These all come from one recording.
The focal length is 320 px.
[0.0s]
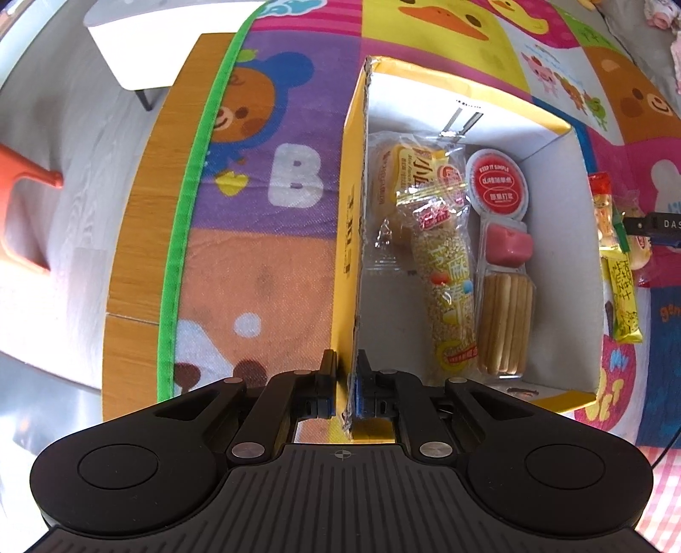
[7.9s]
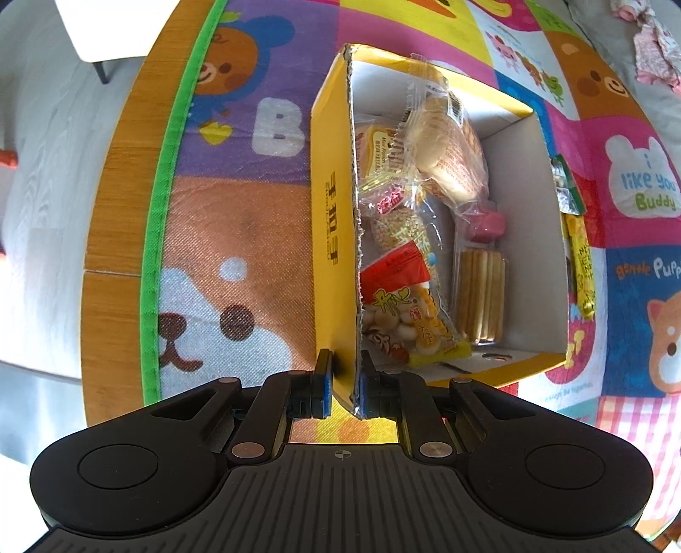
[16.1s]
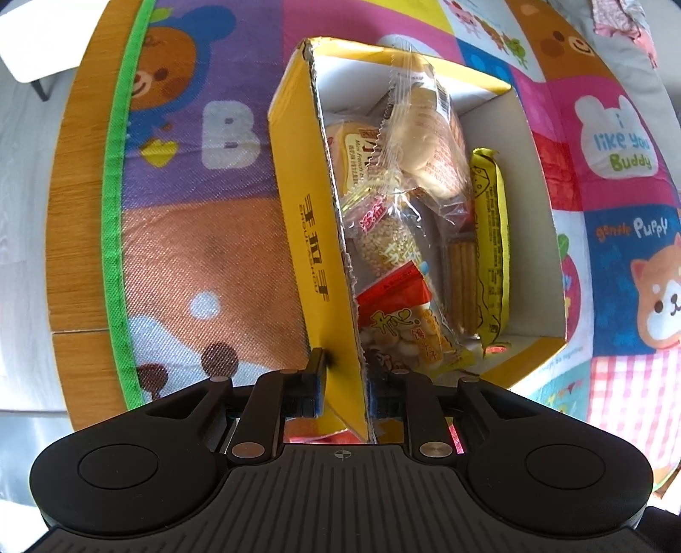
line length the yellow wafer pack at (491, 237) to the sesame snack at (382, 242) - 8.2 cm.
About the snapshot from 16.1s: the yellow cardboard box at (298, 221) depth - 15.1 cm.
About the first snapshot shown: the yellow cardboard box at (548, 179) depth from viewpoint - 17.8 cm.
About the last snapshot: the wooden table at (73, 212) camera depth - 13.3 cm.
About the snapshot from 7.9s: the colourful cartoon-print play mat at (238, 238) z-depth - 18.9 cm.
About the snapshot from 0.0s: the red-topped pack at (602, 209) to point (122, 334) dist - 38.2 cm.
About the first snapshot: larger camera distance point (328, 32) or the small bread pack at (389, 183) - Point (328, 32).
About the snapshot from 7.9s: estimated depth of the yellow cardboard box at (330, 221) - 14.6 cm.
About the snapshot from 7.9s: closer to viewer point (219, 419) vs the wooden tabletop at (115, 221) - Point (219, 419).
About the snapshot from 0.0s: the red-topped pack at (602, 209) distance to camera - 19.8 cm.
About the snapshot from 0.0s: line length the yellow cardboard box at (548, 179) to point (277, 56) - 23.1 cm.
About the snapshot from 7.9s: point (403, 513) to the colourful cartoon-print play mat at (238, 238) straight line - 17.6 cm.
